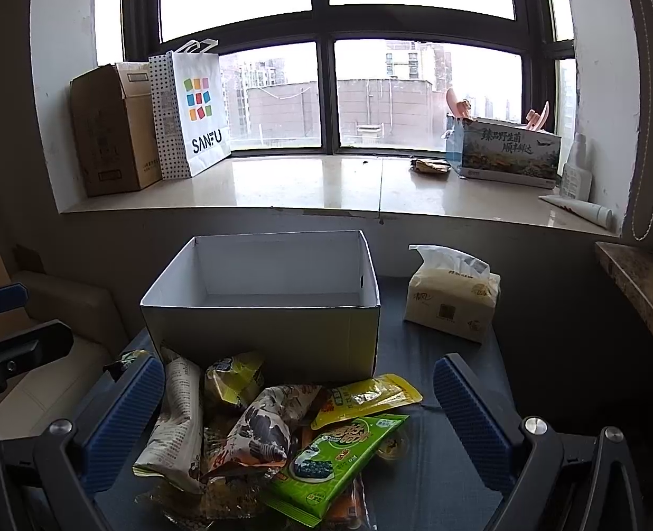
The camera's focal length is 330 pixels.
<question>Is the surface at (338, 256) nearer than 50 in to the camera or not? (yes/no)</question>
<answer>Yes</answer>
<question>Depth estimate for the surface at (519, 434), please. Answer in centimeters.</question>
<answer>6.5 cm</answer>
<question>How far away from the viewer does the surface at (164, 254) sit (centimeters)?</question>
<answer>71.1 cm</answer>
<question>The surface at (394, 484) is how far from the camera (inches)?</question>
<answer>10.8 in</answer>
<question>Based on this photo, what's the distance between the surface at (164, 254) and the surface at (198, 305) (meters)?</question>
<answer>0.265 m</answer>
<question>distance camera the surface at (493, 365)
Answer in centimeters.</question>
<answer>41.1 cm</answer>
